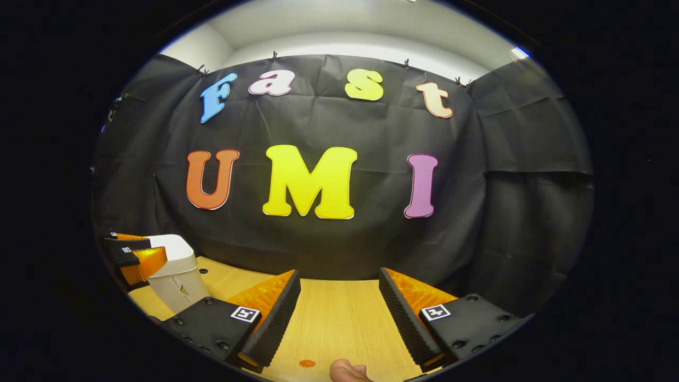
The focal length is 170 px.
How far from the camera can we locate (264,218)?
62.0 cm

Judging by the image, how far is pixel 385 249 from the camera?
669 mm

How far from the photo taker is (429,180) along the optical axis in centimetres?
63.8

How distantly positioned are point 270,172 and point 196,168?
430 mm

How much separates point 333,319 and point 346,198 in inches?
19.61

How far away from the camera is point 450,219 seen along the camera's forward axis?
64.8 centimetres

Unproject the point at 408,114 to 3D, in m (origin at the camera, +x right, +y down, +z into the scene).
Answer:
(0.308, -0.426, 0.650)

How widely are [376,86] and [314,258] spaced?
0.951 metres

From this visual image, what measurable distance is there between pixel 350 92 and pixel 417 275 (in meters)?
1.045

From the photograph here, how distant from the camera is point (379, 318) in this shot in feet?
1.378

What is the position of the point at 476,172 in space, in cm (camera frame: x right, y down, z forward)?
(64.8, -13.3, 62.1)

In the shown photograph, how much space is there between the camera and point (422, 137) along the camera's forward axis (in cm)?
64.0

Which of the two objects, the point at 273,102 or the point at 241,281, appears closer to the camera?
the point at 241,281

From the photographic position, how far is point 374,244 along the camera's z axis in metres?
0.661

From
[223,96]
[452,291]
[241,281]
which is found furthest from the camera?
[452,291]

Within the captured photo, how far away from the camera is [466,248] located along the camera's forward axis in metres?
0.645

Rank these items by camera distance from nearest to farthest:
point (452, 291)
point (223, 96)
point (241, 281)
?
1. point (241, 281)
2. point (223, 96)
3. point (452, 291)

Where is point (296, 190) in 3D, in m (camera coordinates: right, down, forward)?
(-0.167, -0.027, 0.623)

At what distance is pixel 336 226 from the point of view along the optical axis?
25.15 inches

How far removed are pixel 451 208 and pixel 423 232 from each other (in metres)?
0.179

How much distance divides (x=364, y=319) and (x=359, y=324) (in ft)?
0.117

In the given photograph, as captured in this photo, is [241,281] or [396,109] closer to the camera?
[241,281]
